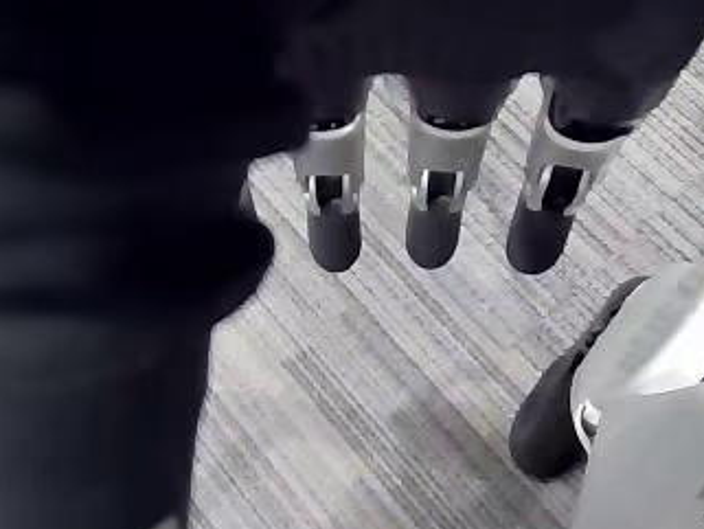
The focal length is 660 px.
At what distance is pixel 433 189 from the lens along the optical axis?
7.78 inches

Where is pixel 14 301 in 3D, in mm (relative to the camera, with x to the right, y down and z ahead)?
(-31, 3, 61)

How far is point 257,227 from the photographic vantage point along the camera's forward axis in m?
0.078

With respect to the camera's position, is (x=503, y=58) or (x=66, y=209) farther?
(x=503, y=58)

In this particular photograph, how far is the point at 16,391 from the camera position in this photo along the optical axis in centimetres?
6.4

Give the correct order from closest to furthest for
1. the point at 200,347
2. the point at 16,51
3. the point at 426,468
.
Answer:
the point at 16,51 → the point at 200,347 → the point at 426,468

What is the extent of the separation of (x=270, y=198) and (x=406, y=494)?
12.51 inches

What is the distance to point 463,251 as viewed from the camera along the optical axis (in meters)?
0.619

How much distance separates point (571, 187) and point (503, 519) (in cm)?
44.6

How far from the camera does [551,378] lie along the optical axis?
1.824 feet

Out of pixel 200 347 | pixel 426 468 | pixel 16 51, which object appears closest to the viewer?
pixel 16 51

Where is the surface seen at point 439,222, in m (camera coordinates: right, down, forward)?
(0.027, -0.012, 0.213)

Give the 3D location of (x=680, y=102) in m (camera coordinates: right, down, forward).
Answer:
(0.276, -0.132, 0.607)

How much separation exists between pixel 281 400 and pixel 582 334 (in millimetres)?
279

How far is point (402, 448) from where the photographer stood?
1.929ft

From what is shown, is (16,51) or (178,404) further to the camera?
(178,404)

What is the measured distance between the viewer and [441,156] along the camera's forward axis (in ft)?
0.589

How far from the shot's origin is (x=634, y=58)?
9.0cm

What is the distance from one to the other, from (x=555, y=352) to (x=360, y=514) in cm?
22.7

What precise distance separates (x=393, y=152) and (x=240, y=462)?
1.085 feet

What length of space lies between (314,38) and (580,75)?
39mm

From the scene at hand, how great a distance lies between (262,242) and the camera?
3.11 inches

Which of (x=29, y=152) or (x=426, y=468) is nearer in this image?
(x=29, y=152)
